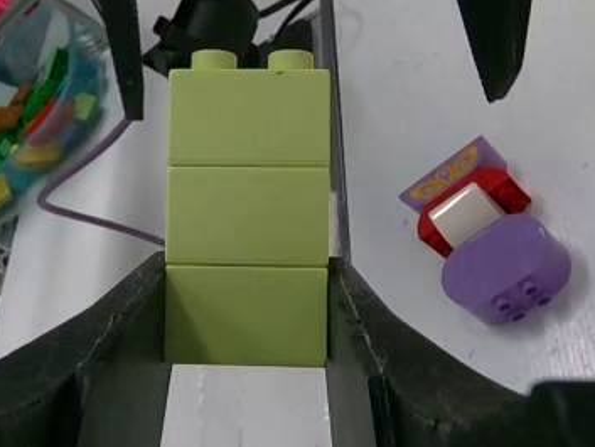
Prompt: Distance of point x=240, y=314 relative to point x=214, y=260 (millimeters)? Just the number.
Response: 11

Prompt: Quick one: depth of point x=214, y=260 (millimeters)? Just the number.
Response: 128

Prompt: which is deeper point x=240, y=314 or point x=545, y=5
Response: point x=545, y=5

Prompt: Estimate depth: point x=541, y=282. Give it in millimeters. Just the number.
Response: 351

